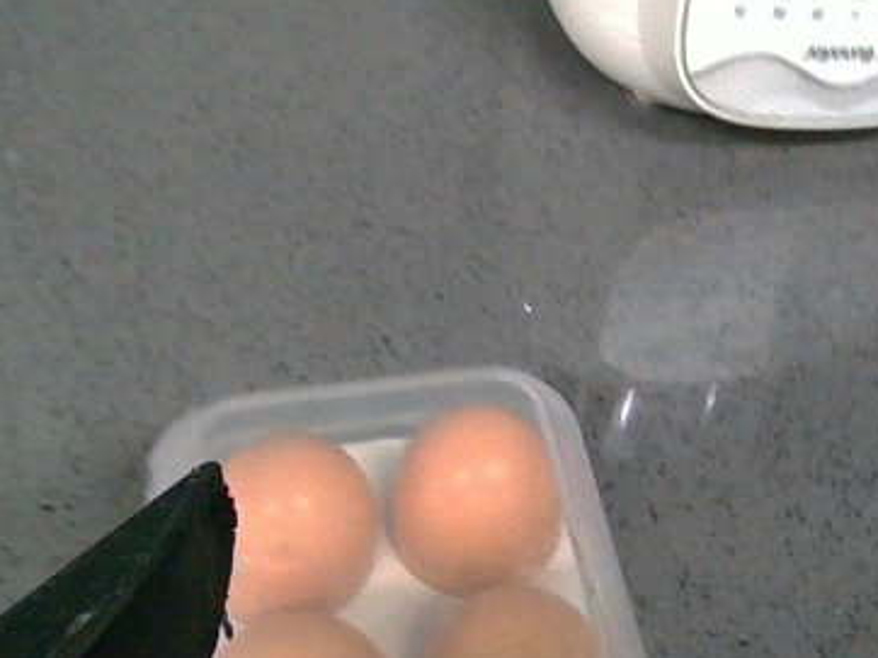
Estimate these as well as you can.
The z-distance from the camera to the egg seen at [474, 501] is 20.7 centimetres.
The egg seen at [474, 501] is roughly 3.7 centimetres across.
